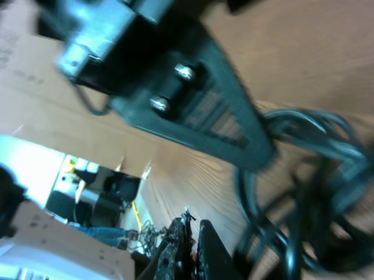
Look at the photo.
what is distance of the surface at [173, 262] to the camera 62 mm
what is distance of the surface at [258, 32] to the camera 605 mm
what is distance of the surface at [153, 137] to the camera 967 mm
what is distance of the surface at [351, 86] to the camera 338 mm
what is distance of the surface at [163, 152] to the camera 908 mm
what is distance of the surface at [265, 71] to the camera 528 mm
